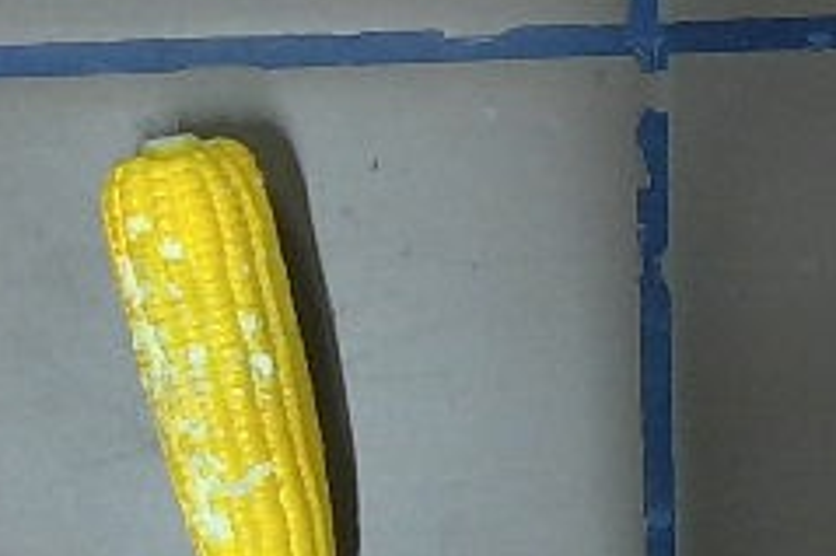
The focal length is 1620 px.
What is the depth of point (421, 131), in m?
0.50
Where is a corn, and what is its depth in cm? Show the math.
Location: (204, 295)
Edges: (161, 442), (314, 406)
Apparent span = sqrt((314 - 161)^2 + (442 - 406)^2) = 157 px
Physical span ≈ 4.6 cm
Distance = focal length * physical span / apparent span = 1620 * 4.6 / 157 = 47.5 cm
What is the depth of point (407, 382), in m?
0.52
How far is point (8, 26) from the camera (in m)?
0.50
